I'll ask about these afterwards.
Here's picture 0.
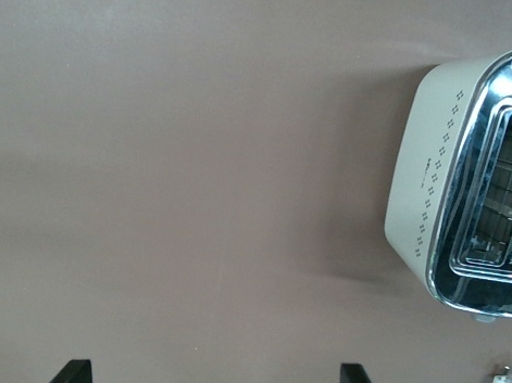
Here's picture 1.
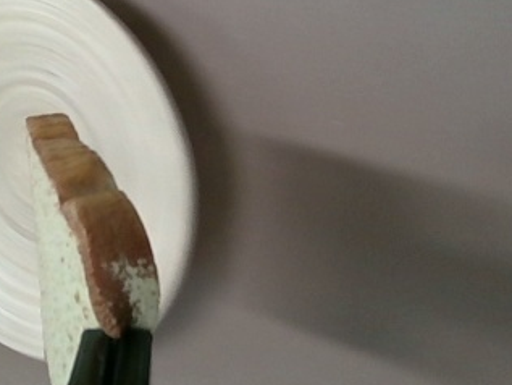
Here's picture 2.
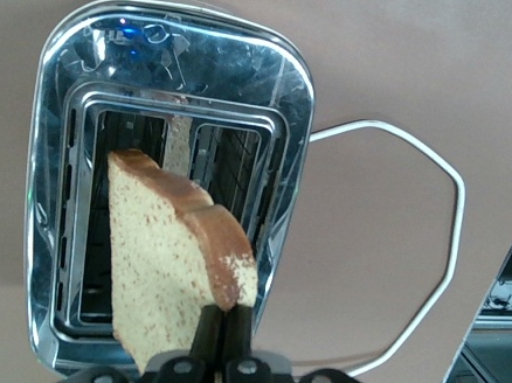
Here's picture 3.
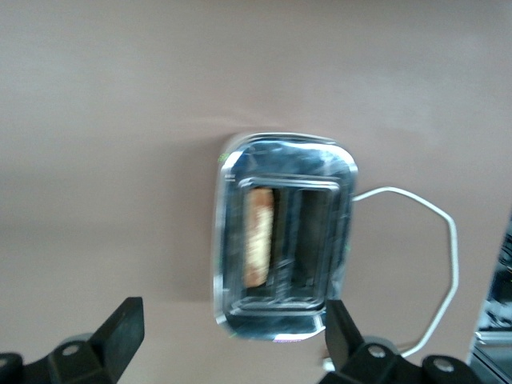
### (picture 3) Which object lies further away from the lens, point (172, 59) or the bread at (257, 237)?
point (172, 59)

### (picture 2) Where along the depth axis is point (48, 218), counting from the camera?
~251 mm

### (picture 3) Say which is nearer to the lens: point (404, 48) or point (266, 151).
point (266, 151)

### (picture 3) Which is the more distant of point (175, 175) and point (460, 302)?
point (460, 302)

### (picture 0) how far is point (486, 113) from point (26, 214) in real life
~576 mm

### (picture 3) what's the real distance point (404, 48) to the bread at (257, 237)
~399 mm

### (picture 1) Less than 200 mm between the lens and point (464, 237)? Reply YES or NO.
NO

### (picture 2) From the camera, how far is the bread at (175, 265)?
~176 mm

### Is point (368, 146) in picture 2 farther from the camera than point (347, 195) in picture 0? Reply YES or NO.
NO

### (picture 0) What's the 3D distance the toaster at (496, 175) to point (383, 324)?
~294 mm

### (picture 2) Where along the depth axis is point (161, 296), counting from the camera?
~192 mm

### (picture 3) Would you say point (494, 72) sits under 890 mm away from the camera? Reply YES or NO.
YES

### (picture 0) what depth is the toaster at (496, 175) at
~416 mm

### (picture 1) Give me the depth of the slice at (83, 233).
~153 mm

